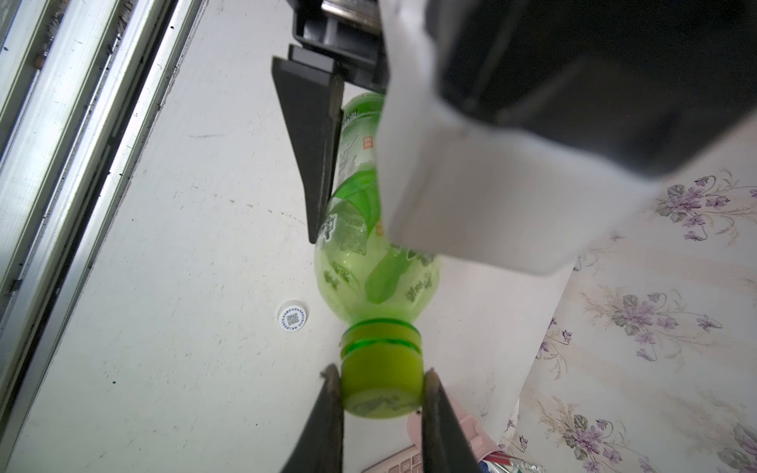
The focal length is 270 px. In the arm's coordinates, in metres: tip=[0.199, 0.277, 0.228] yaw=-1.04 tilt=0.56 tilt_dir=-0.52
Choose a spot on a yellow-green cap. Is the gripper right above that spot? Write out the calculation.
Yellow-green cap: at (380, 385)
Going straight down, the gripper lands at: (383, 386)
Offset right in the picture: about -0.006 m
Offset up in the picture: about 0.009 m
Picture right, in the arm's axes = (cos(yaw), sin(yaw)) = (cos(-1.04), sin(-1.04)) = (0.506, -0.862)
Picture up, in the arm's axes = (-sin(yaw), cos(yaw)) = (0.862, 0.506)
Move = offset right * picture right + offset up * picture up = -0.006 * (0.506, -0.862) + 0.009 * (0.862, 0.506) = (0.005, 0.010) m
Target = tip + move = (0.199, 0.277) + (0.005, 0.010) = (0.204, 0.287) m
Distance to move = sqrt(0.005^2 + 0.010^2) = 0.011 m
Lined up (within 0.02 m)? 0.011 < 0.02, so yes
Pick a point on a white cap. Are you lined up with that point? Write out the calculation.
White cap: at (292, 318)
Going straight down, the gripper lands at: (383, 386)
Offset right in the picture: about 0.004 m
Offset up in the picture: about -0.080 m, after correcting for the viewing angle (in raw pixels, the point is above the landing spot)
Picture right, in the arm's axes = (cos(yaw), sin(yaw)) = (cos(-1.04), sin(-1.04)) = (0.506, -0.862)
Picture up, in the arm's axes = (-sin(yaw), cos(yaw)) = (0.862, 0.506)
Move = offset right * picture right + offset up * picture up = 0.004 * (0.506, -0.862) + (-0.080) * (0.862, 0.506) = (-0.067, -0.044) m
Target = tip + move = (0.199, 0.277) + (-0.067, -0.044) = (0.132, 0.233) m
Distance to move = sqrt((-0.067)^2 + (-0.044)^2) = 0.080 m
Lined up (within 0.02 m)? 0.080 >= 0.02, so no
